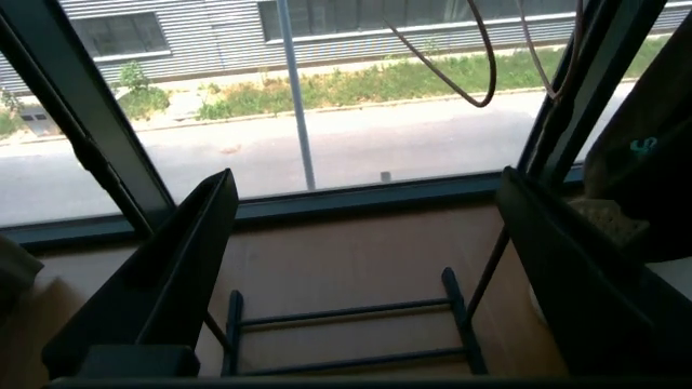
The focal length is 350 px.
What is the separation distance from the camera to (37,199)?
1.26 metres
